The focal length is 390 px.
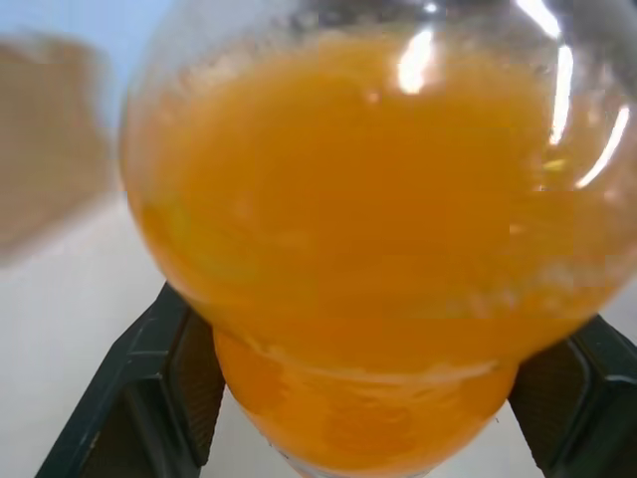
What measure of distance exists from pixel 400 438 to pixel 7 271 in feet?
1.021

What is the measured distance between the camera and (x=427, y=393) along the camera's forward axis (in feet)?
0.212

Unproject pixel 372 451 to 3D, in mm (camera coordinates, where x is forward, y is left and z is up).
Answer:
(61, -8, -33)

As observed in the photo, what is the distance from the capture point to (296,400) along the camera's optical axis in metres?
0.067

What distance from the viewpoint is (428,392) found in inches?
2.53

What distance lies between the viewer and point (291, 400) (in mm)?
67

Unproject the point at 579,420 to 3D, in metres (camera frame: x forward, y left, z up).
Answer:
(0.064, -0.043, -0.030)

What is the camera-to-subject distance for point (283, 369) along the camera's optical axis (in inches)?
2.41

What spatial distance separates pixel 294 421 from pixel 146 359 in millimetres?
27

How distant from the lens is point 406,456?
0.197ft

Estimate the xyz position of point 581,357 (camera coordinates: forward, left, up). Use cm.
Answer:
(6.7, -4.5, -2.0)

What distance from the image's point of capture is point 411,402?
0.066m

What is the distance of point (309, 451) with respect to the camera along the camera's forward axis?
0.067 metres

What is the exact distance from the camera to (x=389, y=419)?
0.064 meters
